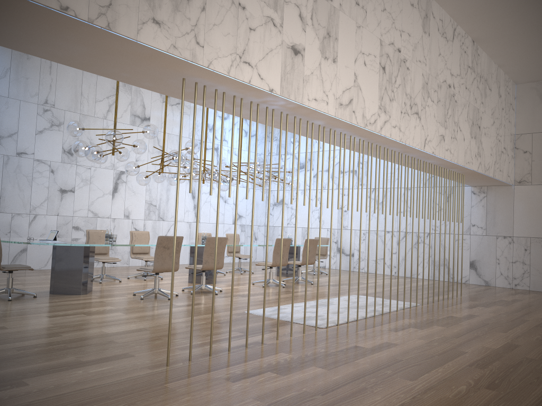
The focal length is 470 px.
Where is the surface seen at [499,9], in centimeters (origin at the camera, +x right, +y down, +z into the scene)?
(381, -322, 782)

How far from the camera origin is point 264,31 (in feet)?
14.6

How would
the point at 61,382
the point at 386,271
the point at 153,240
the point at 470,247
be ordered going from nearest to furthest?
the point at 61,382 < the point at 153,240 < the point at 470,247 < the point at 386,271

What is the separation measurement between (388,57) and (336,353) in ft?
13.1

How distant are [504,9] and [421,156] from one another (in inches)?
110

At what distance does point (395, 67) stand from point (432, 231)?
7.19 metres

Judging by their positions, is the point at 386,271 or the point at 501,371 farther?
the point at 386,271

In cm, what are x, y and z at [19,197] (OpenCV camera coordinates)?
(-554, -11, 1035)

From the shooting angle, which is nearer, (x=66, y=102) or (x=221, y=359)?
(x=221, y=359)

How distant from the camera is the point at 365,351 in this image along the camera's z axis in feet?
15.4

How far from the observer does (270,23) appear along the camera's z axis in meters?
4.50

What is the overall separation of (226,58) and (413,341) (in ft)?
11.9

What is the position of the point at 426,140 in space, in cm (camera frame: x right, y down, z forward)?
(245, -98, 737)

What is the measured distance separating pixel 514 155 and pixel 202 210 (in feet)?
28.4

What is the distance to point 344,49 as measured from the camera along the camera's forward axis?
18.1 feet

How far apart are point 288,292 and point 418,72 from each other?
445 centimetres

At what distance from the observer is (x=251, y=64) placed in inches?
169

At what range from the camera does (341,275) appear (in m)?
12.6

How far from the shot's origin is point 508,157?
11.0 m

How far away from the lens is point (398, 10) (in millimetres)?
6602

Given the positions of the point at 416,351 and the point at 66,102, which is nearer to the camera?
the point at 416,351

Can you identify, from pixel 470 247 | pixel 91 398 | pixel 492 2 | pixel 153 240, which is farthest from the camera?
pixel 470 247

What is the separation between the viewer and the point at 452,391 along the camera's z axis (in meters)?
3.60
